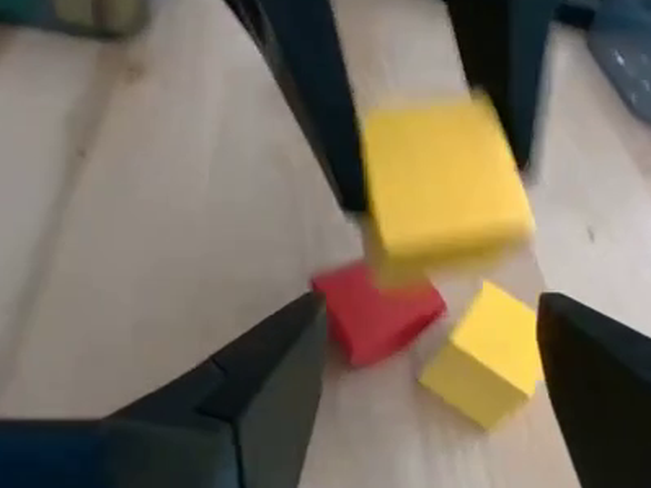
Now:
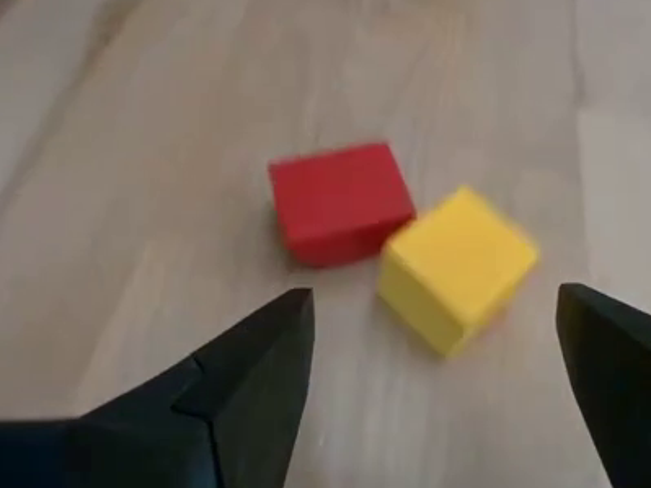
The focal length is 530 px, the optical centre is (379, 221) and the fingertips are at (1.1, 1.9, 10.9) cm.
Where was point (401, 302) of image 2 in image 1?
[445, 387]
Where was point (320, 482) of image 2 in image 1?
out of view
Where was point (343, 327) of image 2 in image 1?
[396, 416]
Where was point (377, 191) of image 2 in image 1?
[415, 292]
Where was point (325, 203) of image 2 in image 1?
[373, 306]
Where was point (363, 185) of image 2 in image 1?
[398, 286]
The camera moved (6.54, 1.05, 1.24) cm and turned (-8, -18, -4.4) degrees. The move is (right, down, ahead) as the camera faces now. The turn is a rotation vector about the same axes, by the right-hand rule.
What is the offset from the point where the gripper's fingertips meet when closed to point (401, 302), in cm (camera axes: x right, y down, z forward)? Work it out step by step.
In image 1: (445, 387)
Lens distortion: small
Without the rotation = (445, 387) rotated by (8, 18, 4.4) degrees = (610, 331)
Shift in x = 610 − 401 = 209 px
Pixels from centre = 610 − 379 = 231 px
Depth = (focal length × move right − pixels from centre × move ahead) / shift = (530 × 6.54 − 231 × 1.24) / 209 = (3466.2 − 286.44) / 209 = 3179.76 / 209 = 15.2 cm
Right of the camera = (x − centre x) × depth / focal length = (401 − 379) × 15.2 / 530 = 0.6 cm
Down from the camera = (y − centre y) × depth / focal length = (302 − 221) × 15.2 / 530 = 2.3 cm
Offset = (right, down, depth) − fingertips = (0.6, 2.3, 15.2) − (1.1, 1.9, 10.9) = (-0.5, 0.4, 4.3) cm
If I closed now, would that point be between the fingertips? no
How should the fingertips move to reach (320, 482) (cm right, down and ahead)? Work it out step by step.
In image 1: out of view, so can't triangulate
Depth by eye ≈ 13.2 cm
Right of the camera = (x − centre x) × depth / focal length = (320 − 379) × 13.2 / 530 = -1.5 cm
Down from the camera = (y − centre y) × depth / focal length = (482 − 221) × 13.2 / 530 = 6.5 cm
Offset = (right, down, depth) − fingertips = (-1.5, 6.5, 13.2) − (1.1, 1.9, 10.9) = (-2.6, 4.6, 2.3) cm
If I closed now, would that point be between the fingertips? no
